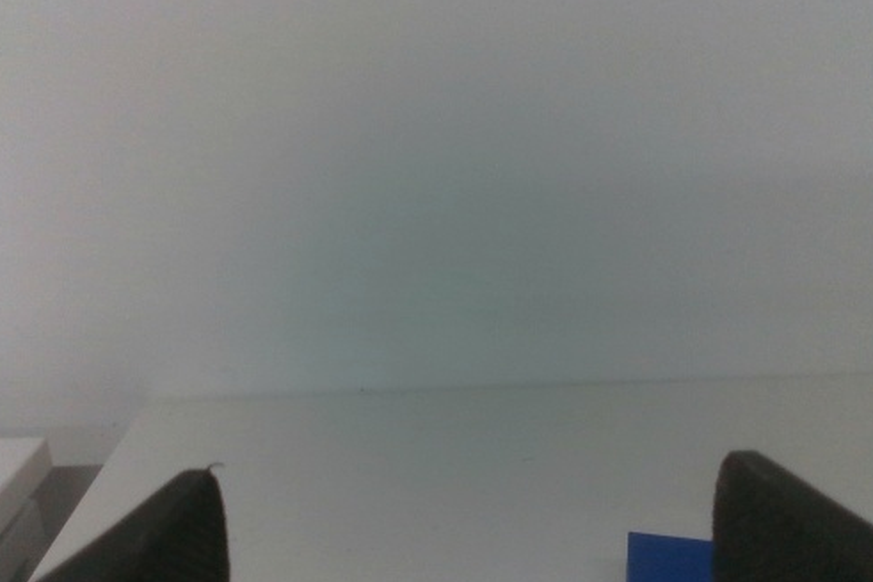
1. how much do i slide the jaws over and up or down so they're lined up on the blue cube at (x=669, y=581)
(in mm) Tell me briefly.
96 mm to the right and 163 mm down.
